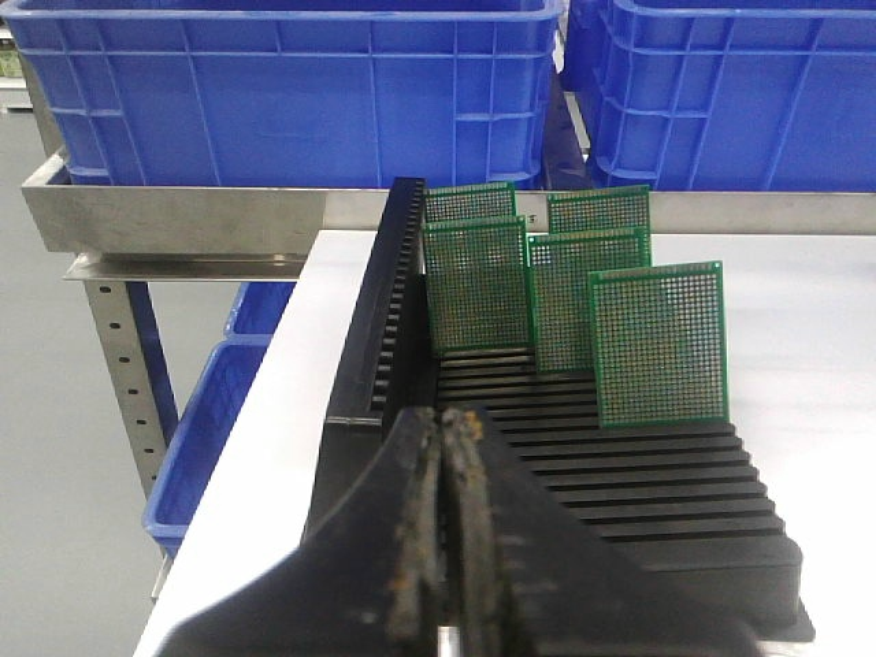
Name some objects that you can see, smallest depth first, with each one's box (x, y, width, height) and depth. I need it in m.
black slotted rack: [311, 181, 502, 460]; 0.281 m
blue plastic crate: [564, 0, 312, 192]; 0.529 m
blue plastic crate: [0, 0, 561, 188]; 0.535 m
blue plastic crate: [144, 339, 123, 218]; 0.896 m

